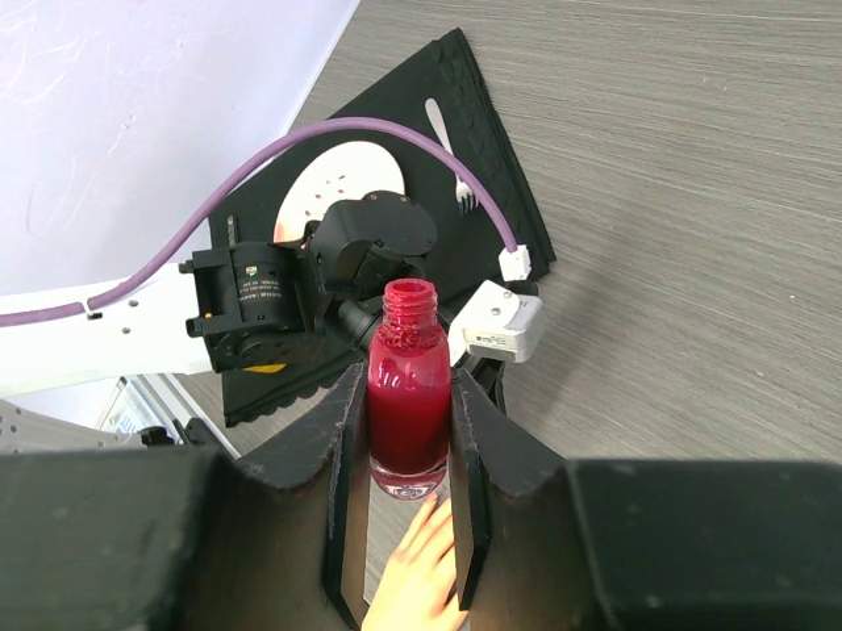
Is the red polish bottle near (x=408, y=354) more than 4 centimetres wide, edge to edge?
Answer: no
